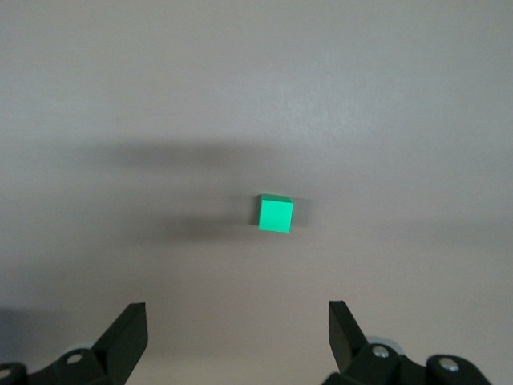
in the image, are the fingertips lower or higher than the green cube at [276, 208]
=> Lower.
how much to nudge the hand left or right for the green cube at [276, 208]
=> Right: 1.3 in.
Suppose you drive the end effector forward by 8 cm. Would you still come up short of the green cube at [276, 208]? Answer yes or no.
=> Yes.
